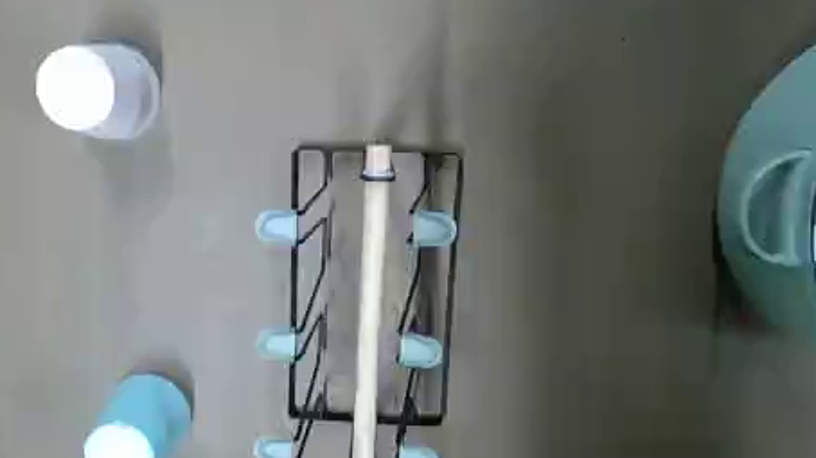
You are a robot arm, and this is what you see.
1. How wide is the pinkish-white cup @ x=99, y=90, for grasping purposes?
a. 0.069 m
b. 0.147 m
a
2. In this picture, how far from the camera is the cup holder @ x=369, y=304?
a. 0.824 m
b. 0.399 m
b
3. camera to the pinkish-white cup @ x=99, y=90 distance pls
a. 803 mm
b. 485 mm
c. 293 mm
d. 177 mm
b
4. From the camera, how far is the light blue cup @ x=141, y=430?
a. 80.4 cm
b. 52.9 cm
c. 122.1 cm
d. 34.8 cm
b
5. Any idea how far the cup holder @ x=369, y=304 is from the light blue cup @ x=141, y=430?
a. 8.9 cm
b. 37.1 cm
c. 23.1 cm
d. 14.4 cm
c
